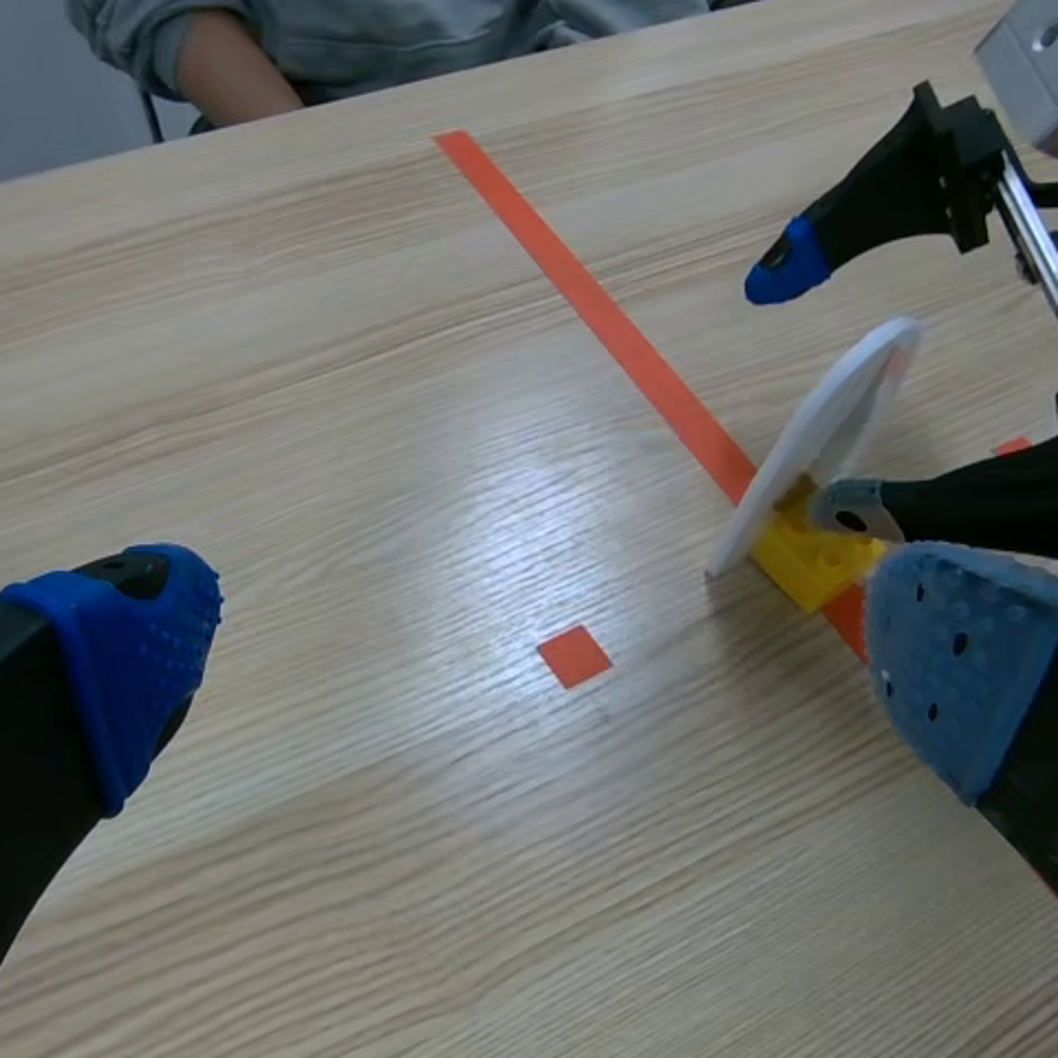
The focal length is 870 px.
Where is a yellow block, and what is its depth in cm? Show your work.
Position in the image: (812, 563)
Endpoints: (771, 515), (850, 583)
Apparent size = √((850 − 771)² + (583 − 515)²) = 104 px
True size ≈ 3.5 cm
Depth = focal length × true size / apparent size = 870 × 3.5 / 104 = 29.3 cm
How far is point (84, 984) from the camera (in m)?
0.247
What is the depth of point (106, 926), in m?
0.255
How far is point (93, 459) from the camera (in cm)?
35.7
